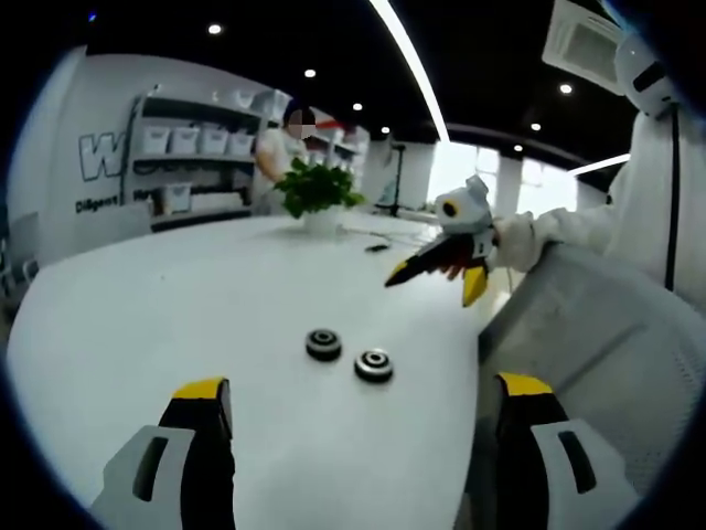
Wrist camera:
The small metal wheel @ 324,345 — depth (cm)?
25.8 centimetres or so.

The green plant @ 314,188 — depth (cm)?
82.1 centimetres or so.

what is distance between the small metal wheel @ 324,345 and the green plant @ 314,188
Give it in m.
roughly 0.698 metres

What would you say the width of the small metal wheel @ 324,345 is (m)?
Something like 0.041 metres.

